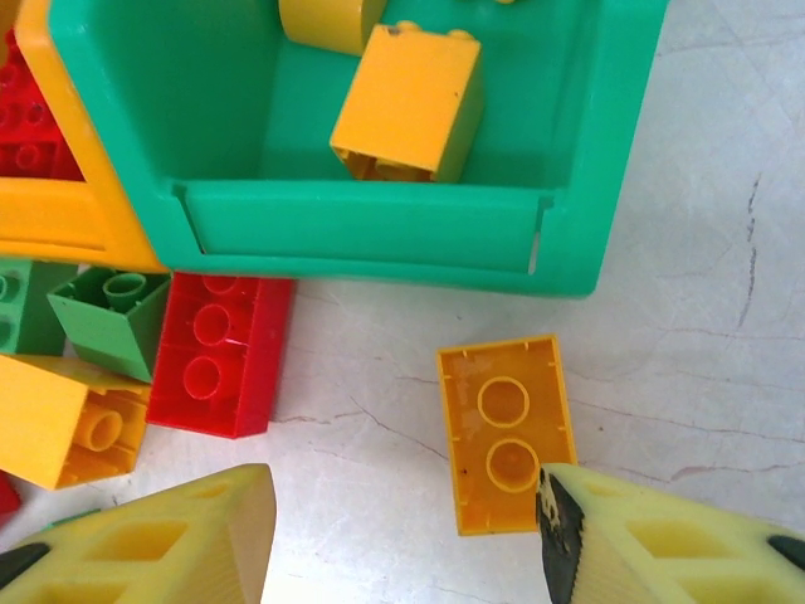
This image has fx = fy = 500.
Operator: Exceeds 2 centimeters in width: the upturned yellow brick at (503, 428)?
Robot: Yes
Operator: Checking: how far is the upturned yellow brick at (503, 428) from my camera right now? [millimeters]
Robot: 128
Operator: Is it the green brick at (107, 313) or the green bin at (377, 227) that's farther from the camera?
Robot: green brick
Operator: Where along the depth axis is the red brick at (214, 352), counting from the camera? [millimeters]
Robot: 150
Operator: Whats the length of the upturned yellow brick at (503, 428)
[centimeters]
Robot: 4.7
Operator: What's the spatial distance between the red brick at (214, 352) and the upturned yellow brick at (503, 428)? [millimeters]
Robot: 87
